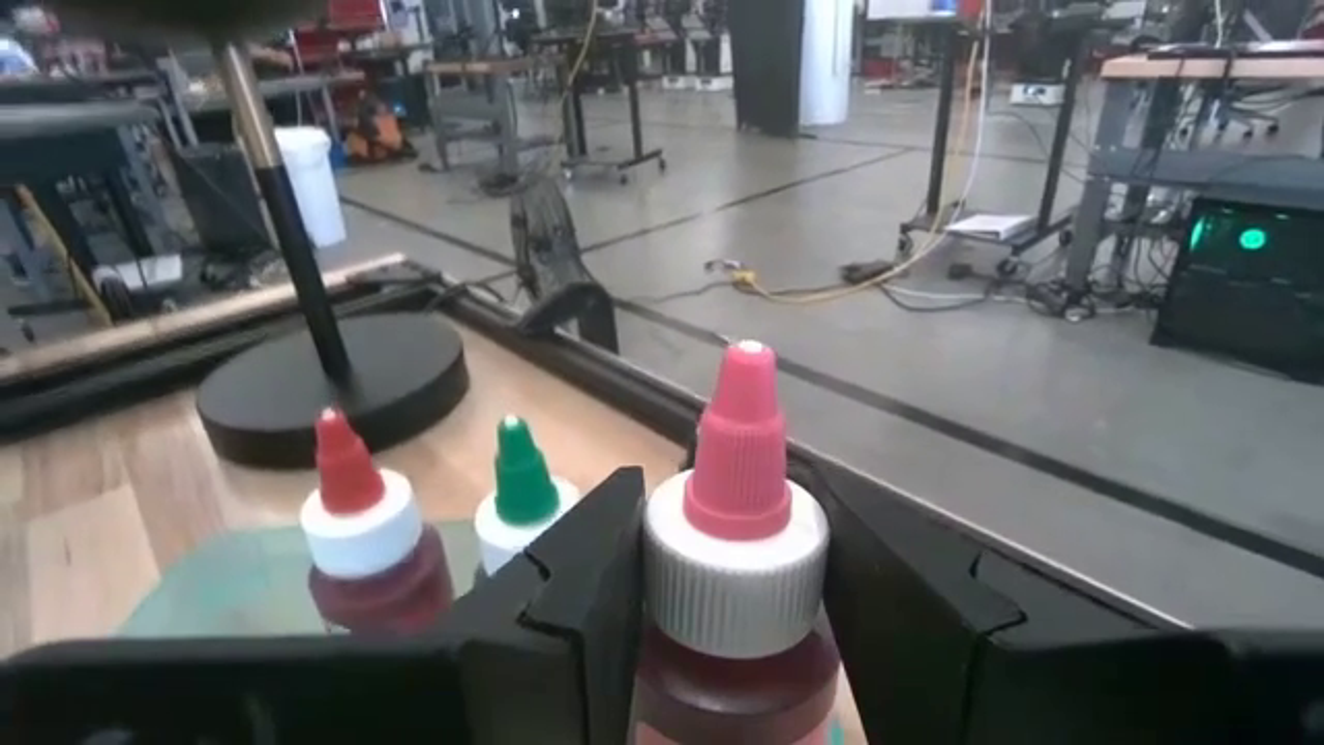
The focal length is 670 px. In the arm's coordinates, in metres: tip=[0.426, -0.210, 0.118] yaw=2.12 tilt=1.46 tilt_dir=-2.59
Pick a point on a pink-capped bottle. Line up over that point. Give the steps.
Pink-capped bottle: at (733, 543)
Where the gripper would land: below the image
Error right in the image ≈ -0.002 m
Error up in the image ≈ -0.020 m, after correcting for the viewing angle (in raw pixels, the point is above the landing spot)
Image right, in the arm's axes = (cos(yaw), sin(yaw)) = (cos(2.12), sin(2.12)) = (-0.522, 0.853)
Image up, in the arm's axes = (-sin(yaw), cos(yaw)) = (-0.853, -0.522)
Move = error right × image right + error up × image up = -0.002 × (-0.522, 0.853) + (-0.020) × (-0.853, -0.522) = (0.018, 0.009) m
Target = tip + move = (0.426, -0.210) + (0.018, 0.009) = (0.444, -0.201) m
Distance to move = √(0.018² + 0.009²) = 0.02012 m
Lined up before the move (within 0.02 m)? 0.02012 ≥ 0.02, so no
